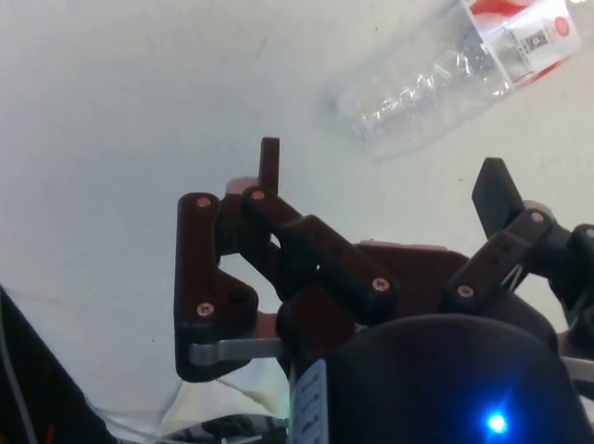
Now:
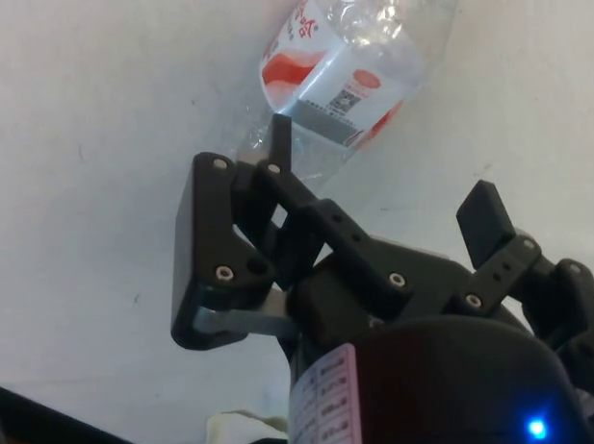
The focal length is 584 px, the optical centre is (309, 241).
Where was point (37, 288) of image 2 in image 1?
[127, 180]
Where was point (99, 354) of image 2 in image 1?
[134, 274]
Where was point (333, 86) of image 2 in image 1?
[536, 25]
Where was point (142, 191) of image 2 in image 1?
[286, 102]
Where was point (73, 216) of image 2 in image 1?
[213, 110]
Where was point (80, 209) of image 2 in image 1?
[224, 104]
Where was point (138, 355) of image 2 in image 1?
[169, 284]
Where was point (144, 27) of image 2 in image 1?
out of view
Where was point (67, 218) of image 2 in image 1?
[206, 111]
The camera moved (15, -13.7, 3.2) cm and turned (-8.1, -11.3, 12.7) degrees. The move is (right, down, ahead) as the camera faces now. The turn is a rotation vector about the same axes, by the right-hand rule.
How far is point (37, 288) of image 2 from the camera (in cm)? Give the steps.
Same point in image 1: (127, 180)
Lens distortion: small
With the camera's turn undone = (127, 180) rotated by (8.1, 11.3, -12.7) degrees = (227, 128)
Disparity in x = 227 - 37 = 190 px
Pixels from centre = 227 - 309 = -82 px
Depth = (focal length · move right - pixels from centre · move ahead) / disparity = (584 · 15 - (-82) · 3.2) / 190 = (8760 - (-262.4)) / 190 = 9022.4 / 190 = 47.5 cm
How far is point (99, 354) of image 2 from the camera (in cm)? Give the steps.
Same point in image 1: (134, 274)
Lens distortion: small
With the camera's turn undone = (134, 274) rotated by (8.1, 11.3, -12.7) degrees = (255, 216)
Disparity in x = 255 - 99 = 156 px
Pixels from centre = 255 - 309 = -54 px
Depth = (focal length · move right - pixels from centre · move ahead) / disparity = (584 · 15 - (-54) · 3.2) / 156 = (8760 - (-172.8)) / 156 = 8932.8 / 156 = 57.3 cm
